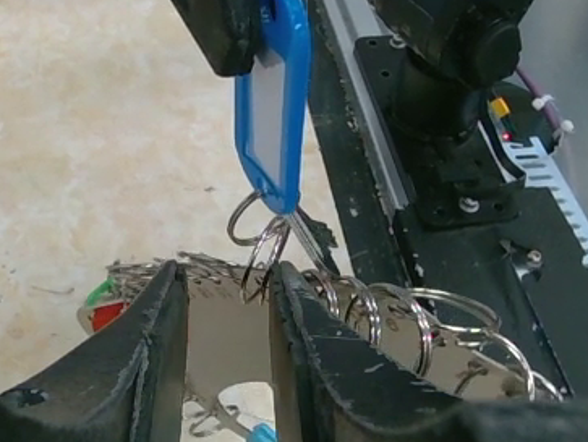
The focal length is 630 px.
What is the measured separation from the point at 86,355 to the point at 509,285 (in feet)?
1.20

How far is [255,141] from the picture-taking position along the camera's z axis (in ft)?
0.38

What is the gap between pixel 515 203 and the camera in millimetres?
448

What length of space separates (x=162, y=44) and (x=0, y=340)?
0.29 meters

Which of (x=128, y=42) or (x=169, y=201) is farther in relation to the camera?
(x=128, y=42)

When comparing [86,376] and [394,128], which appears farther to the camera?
[394,128]

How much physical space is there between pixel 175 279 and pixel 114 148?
34.8 cm

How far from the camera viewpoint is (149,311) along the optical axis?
10.8 cm

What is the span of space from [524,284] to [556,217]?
0.213ft

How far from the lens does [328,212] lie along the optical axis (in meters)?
0.44

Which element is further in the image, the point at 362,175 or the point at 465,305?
the point at 362,175

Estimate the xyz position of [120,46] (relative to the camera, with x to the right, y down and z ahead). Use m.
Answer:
(-0.148, -0.150, 0.524)

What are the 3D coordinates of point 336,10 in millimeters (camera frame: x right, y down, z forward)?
(38, -194, 583)

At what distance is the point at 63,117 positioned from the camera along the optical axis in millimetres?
467

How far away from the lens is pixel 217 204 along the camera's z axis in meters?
0.43

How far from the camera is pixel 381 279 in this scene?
427mm

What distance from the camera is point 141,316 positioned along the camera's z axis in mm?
107

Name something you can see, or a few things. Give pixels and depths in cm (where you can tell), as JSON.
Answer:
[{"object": "keyring", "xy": [425, 316]}, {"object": "blue tag", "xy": [271, 75], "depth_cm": 10.1}]
